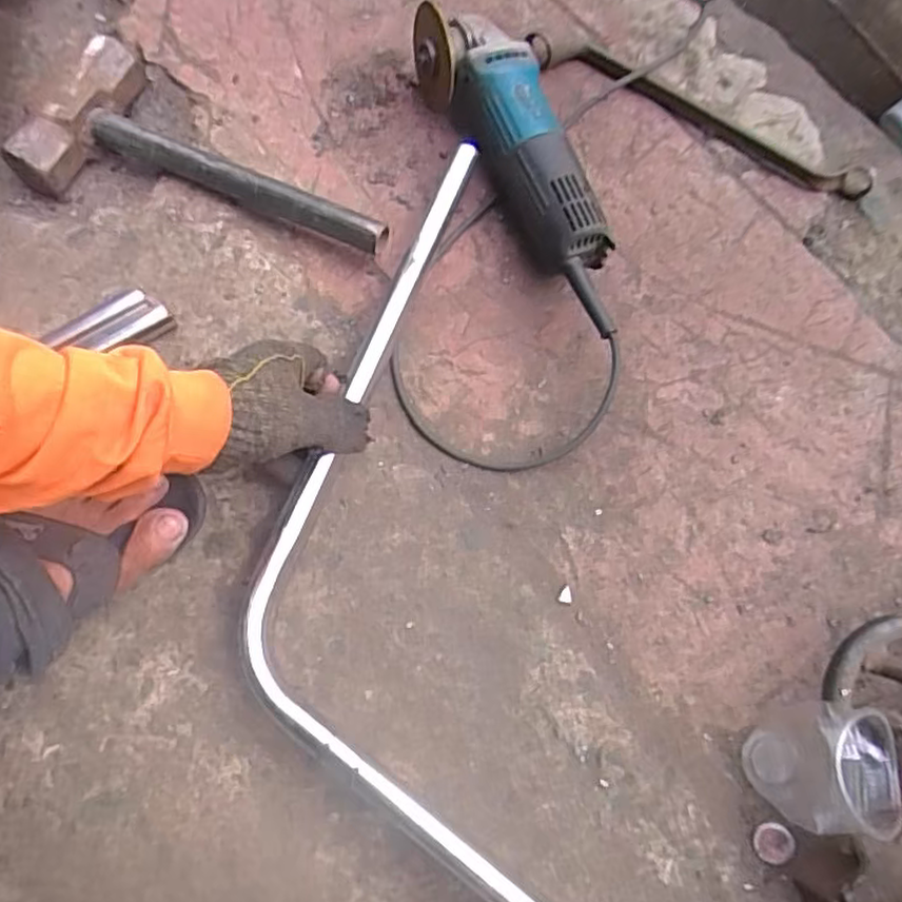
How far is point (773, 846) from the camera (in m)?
0.460
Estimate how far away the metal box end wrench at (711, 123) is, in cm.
60.4
